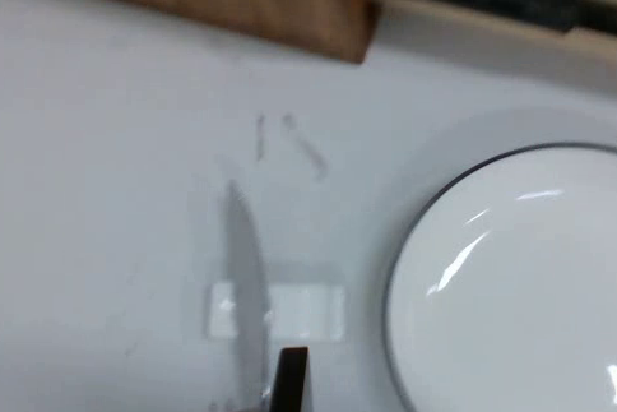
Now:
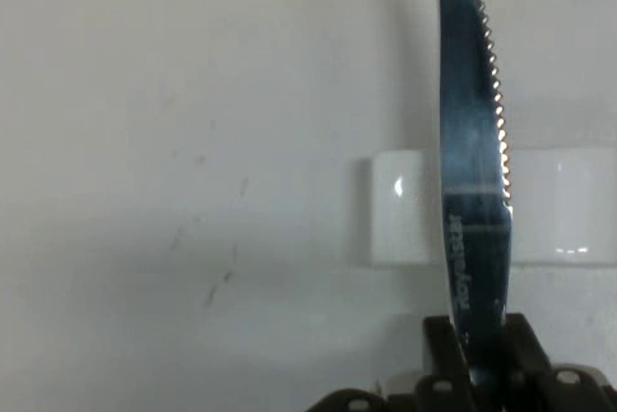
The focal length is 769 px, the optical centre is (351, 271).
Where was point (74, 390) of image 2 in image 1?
[47, 403]
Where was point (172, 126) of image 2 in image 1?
[114, 264]
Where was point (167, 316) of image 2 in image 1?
[102, 364]
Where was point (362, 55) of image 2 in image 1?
[215, 232]
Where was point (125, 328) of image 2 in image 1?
[79, 369]
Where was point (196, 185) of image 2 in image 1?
[124, 294]
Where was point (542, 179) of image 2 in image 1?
[290, 299]
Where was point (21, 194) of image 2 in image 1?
[30, 296]
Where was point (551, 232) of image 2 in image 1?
[293, 325]
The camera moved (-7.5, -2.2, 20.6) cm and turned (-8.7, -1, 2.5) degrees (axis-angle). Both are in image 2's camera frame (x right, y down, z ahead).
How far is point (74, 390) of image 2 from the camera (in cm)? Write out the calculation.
Match in image 1: (47, 403)
Lens distortion: small
Without the rotation = (47, 403) rotated by (8.7, 1, -2.5) degrees = (70, 297)
Shift in y = 297 − 390 = -93 px
Pixels from centre = 297 − 271 = 26 px
Depth = (focal length × move down − pixels from centre × move ahead) ÷ shift = (769 × (-2.2) − 26 × 20.6) ÷ (-93) = (-1691.8 − 535.6) ÷ (-93) = -2227.4 ÷ (-93) = 24.0 cm
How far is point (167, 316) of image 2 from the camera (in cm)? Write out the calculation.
Match in image 1: (102, 364)
Lens distortion: small
Without the rotation = (102, 364) rotated by (8.7, 1, -2.5) degrees = (120, 257)
Shift in y = 257 − 316 = -59 px
Pixels from centre = 257 − 271 = -14 px
Depth = (focal length × move down − pixels from centre × move ahead) ÷ shift = (769 × (-2.2) − (-14) × 20.6) ÷ (-59) = (-1691.8 − (-288.4)) ÷ (-59) = -1403.4 ÷ (-59) = 23.8 cm
